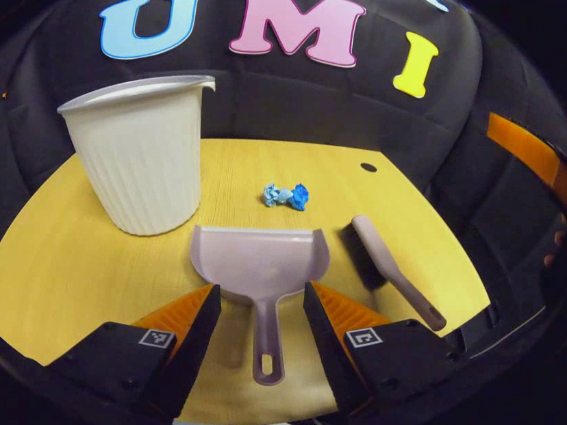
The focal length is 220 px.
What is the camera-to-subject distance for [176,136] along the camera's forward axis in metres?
0.242

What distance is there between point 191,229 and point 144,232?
0.089 metres

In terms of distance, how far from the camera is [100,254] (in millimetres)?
279

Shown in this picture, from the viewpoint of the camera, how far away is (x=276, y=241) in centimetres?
37.2

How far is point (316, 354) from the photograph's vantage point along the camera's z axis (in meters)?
0.235

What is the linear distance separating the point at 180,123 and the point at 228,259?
0.239 metres

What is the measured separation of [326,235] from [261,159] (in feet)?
1.060

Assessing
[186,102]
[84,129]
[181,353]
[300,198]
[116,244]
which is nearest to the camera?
[181,353]

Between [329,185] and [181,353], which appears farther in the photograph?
[329,185]

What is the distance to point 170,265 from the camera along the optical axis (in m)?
0.308

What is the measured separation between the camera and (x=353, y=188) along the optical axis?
1.896ft

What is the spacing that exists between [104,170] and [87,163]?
0.030 meters

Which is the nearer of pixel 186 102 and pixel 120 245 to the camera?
pixel 186 102

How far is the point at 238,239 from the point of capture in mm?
361

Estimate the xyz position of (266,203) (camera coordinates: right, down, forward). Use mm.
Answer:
(-35, -21, 461)

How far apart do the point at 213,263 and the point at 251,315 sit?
0.109 metres

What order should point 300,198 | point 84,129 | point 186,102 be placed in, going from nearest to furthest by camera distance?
point 84,129, point 186,102, point 300,198

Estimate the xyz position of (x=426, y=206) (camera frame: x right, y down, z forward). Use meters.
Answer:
(0.464, -0.020, 0.599)

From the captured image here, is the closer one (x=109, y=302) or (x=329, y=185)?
(x=109, y=302)

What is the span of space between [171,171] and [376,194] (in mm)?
516

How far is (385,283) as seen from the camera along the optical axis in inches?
13.99

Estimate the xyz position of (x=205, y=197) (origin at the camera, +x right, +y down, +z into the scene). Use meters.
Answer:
(-0.169, -0.037, 0.455)

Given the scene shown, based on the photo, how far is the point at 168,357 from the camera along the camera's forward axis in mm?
63
